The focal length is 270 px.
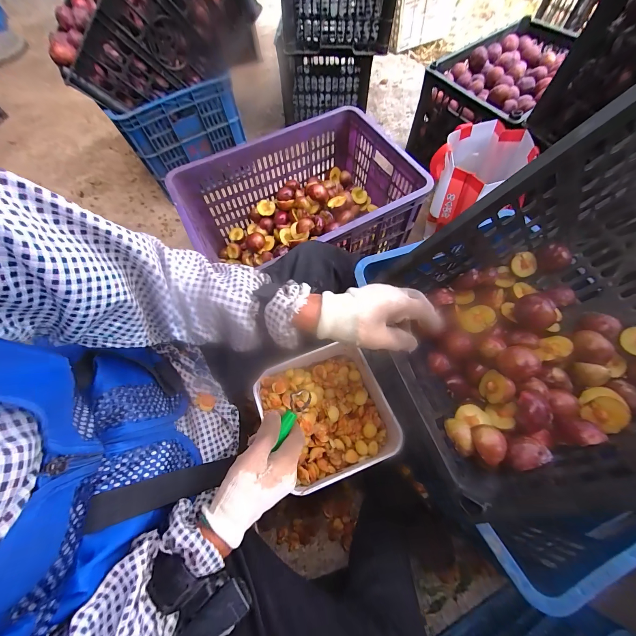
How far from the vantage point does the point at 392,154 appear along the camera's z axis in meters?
0.685

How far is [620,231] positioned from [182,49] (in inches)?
41.16

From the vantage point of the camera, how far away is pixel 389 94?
4.047 ft

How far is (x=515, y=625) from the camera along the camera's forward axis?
467 millimetres

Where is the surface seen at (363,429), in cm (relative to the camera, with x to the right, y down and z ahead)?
(8.6, 21.1, 51.4)

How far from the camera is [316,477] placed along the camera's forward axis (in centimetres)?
46.9

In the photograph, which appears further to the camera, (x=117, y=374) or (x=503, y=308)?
(x=503, y=308)

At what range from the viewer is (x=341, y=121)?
2.350 ft

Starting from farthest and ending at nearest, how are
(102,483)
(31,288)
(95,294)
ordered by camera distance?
1. (102,483)
2. (95,294)
3. (31,288)

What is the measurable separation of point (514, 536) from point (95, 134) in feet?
6.241

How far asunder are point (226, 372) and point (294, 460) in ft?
0.777

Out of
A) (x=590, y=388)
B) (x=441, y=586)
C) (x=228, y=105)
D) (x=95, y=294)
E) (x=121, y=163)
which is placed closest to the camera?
(x=95, y=294)

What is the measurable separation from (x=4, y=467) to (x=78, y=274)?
0.439ft

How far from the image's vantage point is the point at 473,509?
313mm

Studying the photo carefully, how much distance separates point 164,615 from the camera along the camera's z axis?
244 mm

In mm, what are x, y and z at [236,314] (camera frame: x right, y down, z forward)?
(-88, -4, 293)

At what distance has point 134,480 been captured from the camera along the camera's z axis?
0.295 m

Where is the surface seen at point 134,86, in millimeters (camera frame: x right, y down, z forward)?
(-493, -623, 728)

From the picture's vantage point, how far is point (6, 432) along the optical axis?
145 millimetres

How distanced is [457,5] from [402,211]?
178.0 centimetres

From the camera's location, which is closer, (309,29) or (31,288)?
(31,288)

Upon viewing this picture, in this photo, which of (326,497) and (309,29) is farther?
(309,29)

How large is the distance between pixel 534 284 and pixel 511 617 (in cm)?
60.2
